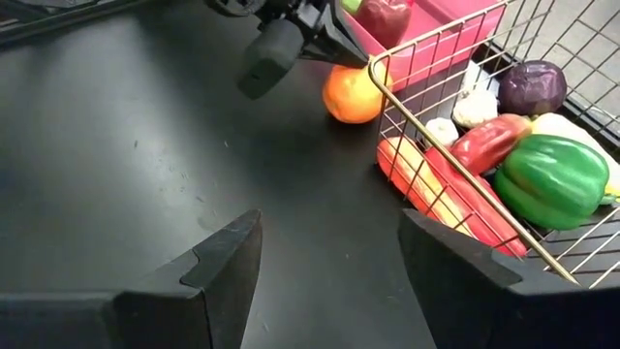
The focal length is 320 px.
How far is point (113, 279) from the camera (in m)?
0.27
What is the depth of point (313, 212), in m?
0.31
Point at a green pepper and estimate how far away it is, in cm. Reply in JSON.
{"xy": [552, 175], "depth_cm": 26.5}
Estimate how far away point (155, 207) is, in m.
0.31
